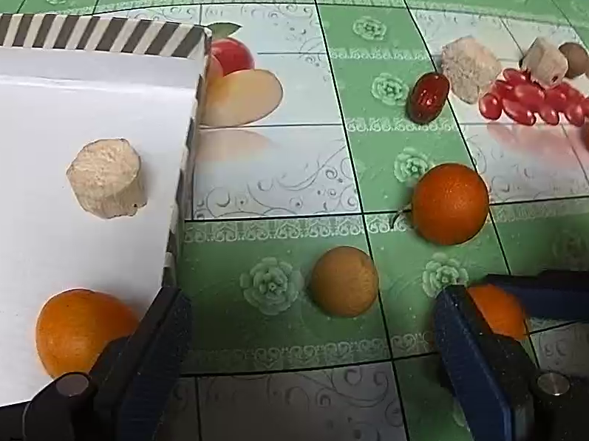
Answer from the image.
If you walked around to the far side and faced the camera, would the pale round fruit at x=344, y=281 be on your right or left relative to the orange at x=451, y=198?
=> Right.
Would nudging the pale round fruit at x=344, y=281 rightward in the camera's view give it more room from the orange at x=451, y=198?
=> No.
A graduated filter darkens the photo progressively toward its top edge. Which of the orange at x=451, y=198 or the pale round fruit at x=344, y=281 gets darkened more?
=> The orange.
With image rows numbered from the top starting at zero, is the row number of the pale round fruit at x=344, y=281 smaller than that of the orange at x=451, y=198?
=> No.
